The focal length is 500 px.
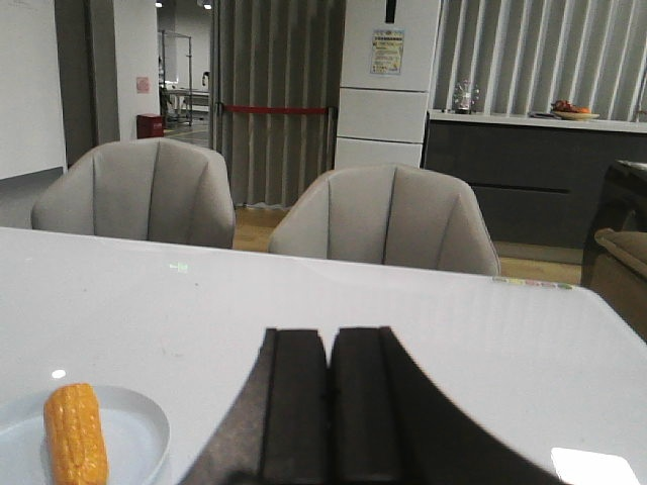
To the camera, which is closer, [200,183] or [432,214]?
[432,214]

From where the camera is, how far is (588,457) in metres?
0.473

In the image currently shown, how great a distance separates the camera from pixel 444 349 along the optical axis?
25.75 inches

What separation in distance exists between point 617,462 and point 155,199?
112.0cm

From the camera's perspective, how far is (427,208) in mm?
1064

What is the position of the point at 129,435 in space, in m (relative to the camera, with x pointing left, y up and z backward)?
(0.177, -0.190, -0.466)

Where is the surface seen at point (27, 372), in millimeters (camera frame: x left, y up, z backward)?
(324, -157, -557)

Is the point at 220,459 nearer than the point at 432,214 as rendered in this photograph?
Yes

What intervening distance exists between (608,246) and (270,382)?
1.735 meters

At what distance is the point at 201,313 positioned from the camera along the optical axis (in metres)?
0.713

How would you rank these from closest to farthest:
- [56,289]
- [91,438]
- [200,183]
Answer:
[91,438] < [56,289] < [200,183]

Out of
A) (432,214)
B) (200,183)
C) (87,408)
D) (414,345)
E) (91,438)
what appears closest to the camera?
(91,438)

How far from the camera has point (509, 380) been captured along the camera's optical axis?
1.947 ft

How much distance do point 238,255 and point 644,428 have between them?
26.51 inches

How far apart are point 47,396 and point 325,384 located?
501 millimetres

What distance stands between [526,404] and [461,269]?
447 mm

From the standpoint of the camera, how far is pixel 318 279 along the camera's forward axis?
857 millimetres

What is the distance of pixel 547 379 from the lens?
0.601 m

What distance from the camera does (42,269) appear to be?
840mm

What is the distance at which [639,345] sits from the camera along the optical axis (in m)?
0.699

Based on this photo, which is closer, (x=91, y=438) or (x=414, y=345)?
(x=91, y=438)

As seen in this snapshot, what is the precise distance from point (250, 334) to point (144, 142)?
0.837 metres

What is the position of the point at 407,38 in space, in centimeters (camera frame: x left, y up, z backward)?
(-52.9, 115.9, -302.2)
